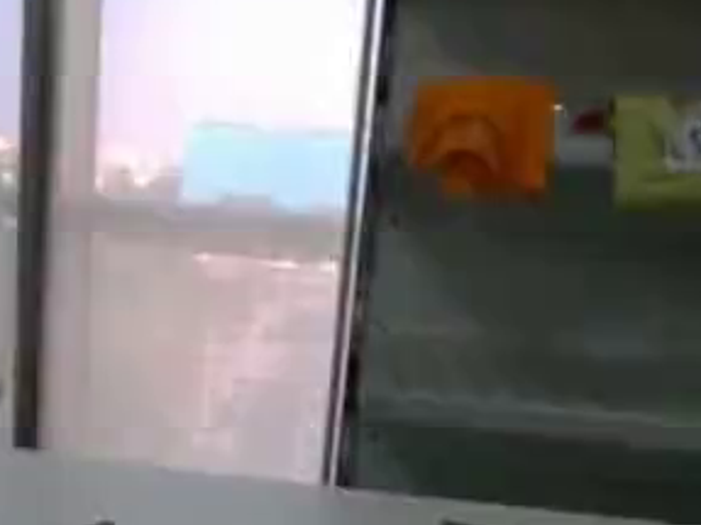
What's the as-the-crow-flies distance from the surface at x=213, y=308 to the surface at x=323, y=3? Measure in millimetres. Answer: 659 mm.
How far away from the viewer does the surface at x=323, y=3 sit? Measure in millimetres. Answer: 1670 mm.
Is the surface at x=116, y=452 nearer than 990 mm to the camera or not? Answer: No.
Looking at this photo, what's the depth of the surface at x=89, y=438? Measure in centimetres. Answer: 175.0 cm.
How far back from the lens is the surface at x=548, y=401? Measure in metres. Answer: 1.163 m.
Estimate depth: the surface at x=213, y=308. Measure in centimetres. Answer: 172.2 cm.
